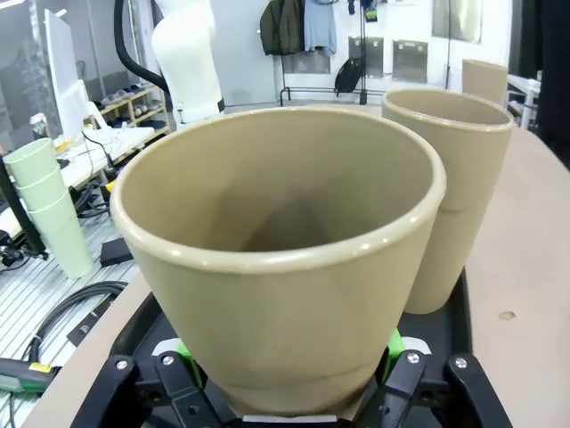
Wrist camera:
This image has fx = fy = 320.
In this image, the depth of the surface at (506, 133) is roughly 0.142 meters.
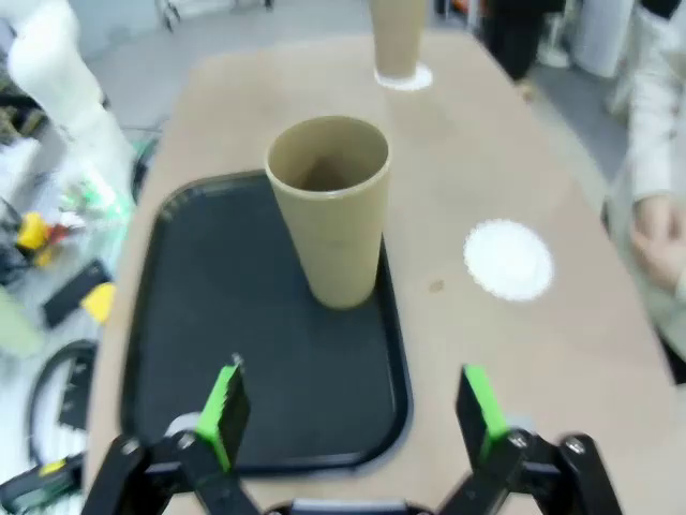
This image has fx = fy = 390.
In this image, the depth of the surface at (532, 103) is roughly 1.970 meters.
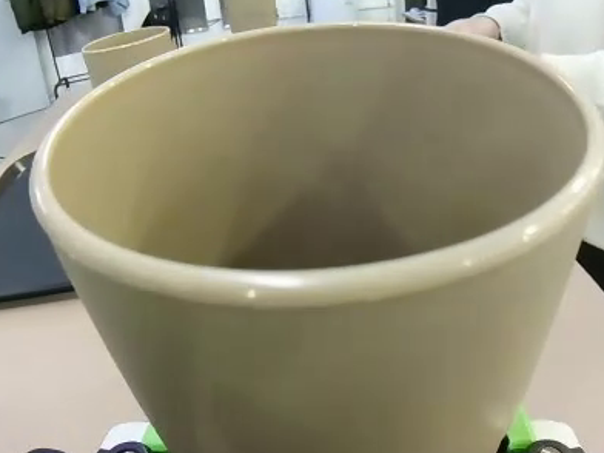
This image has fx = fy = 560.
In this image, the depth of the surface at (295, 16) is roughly 4.100 meters.
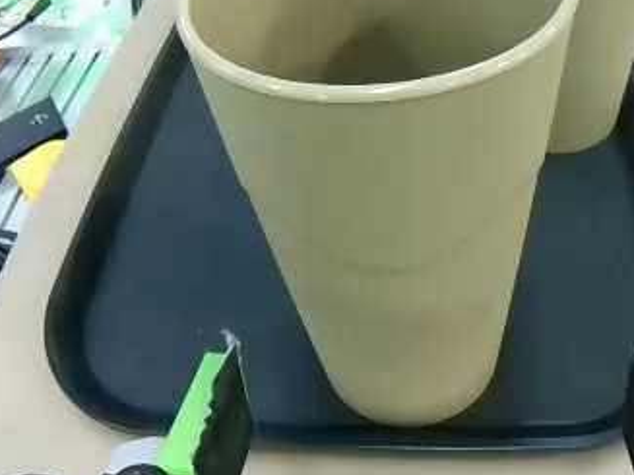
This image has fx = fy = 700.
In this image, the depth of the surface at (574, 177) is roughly 0.302 meters.
